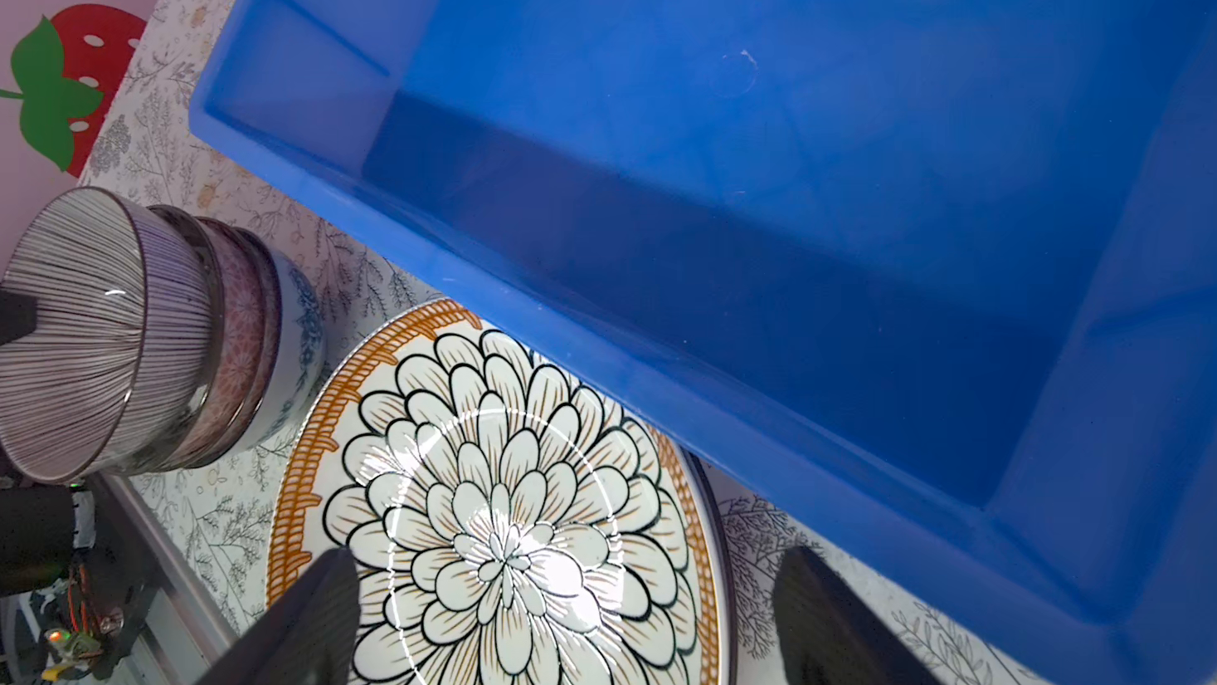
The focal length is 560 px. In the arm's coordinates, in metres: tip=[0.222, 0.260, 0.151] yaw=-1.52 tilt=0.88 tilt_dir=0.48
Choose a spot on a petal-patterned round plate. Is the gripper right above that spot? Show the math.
Petal-patterned round plate: pixel (523, 517)
Spot straight below the gripper: (696, 522)
Offset right in the image ≈ -0.081 m
Offset up in the image ≈ -0.004 m
Image right, in the arm's axes = (cos(yaw), sin(yaw)) = (cos(-1.52), sin(-1.52)) = (0.051, -0.999)
Image up, in the arm's axes = (-sin(yaw), cos(yaw)) = (0.999, 0.051)
Move = offset right × image right + offset up × image up = -0.081 × (0.051, -0.999) + (-0.004) × (0.999, 0.051) = (-0.008, 0.081) m
New position = tip + move = (0.222, 0.260) + (-0.008, 0.081) = (0.214, 0.341) m
Length of the move = √((-0.008)² + 0.081²) = 0.081 m
Lined up (within 0.02 m)? 0.081 ≥ 0.02, so no
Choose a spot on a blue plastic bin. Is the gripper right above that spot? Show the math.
Blue plastic bin: pixel (854, 99)
Spot straight below the gripper: (696, 522)
Offset right in the image ≈ 0.065 m
Offset up in the image ≈ 0.142 m
Image right, in the arm's axes = (cos(yaw), sin(yaw)) = (cos(-1.52), sin(-1.52)) = (0.051, -0.999)
Image up, in the arm's axes = (-sin(yaw), cos(yaw)) = (0.999, 0.051)
Move = offset right × image right + offset up × image up = 0.065 × (0.051, -0.999) + 0.142 × (0.999, 0.051) = (0.145, -0.058) m
New position = tip + move = (0.222, 0.260) + (0.145, -0.058) = (0.367, 0.202) m
Length of the move = √(0.145² + (-0.058)²) = 0.156 m
Lined up (within 0.02 m)? 0.156 ≥ 0.02, so no
